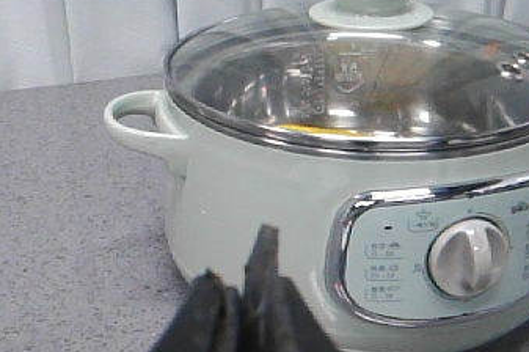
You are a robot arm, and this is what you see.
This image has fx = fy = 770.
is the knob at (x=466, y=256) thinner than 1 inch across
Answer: nope
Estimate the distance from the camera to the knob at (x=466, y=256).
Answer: 14 inches
